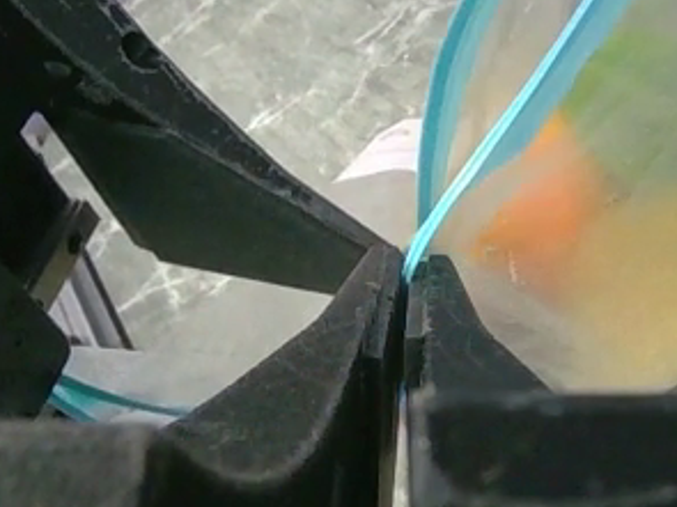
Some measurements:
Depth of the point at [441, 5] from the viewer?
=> 45.4 centimetres
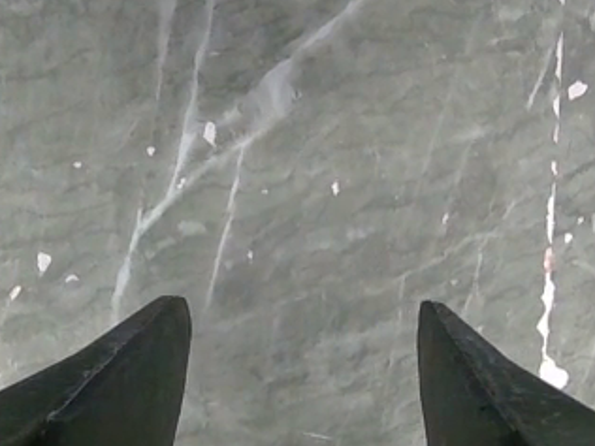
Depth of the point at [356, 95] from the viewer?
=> 25.7 centimetres
